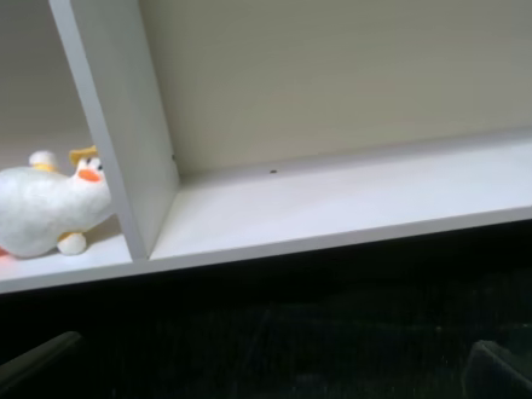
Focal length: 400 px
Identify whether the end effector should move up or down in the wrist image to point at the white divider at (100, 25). up
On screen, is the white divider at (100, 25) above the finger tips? yes
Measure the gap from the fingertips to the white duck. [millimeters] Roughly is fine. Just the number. 287
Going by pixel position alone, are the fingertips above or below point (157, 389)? above
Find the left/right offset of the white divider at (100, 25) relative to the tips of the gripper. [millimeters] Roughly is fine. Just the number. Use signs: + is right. -133
